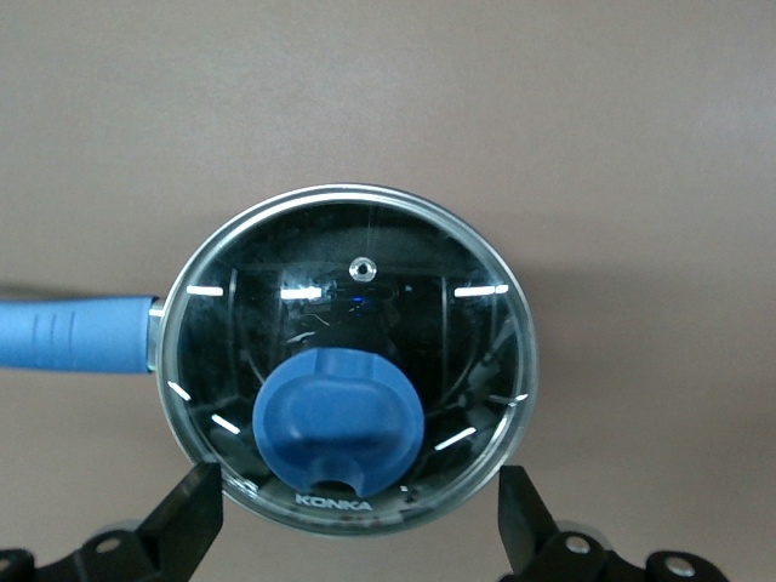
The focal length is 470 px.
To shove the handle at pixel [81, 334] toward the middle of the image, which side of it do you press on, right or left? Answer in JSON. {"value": "left"}
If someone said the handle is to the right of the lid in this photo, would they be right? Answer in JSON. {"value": "no"}
